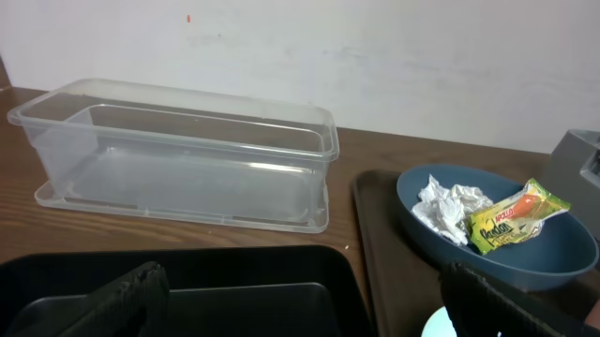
fingers closest to the light-blue bowl located at 538,263 or the brown tray located at 403,275: brown tray
left/right shift for the black tray located at 277,290 (centimetres): 2.2 left
estimated depth of the black tray located at 277,290 (centimetres): 28.1
